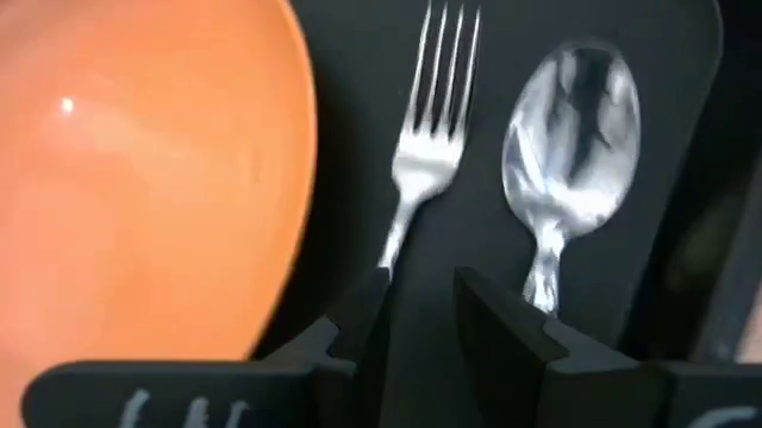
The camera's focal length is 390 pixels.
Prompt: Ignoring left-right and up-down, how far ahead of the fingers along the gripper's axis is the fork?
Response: That'd be 55 mm.

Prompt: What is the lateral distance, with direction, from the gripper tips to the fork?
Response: 6 mm right, approximately.

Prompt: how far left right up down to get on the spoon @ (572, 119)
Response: Translate 57 mm right and 40 mm up.

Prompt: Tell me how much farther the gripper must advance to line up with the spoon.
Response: 45 mm more.

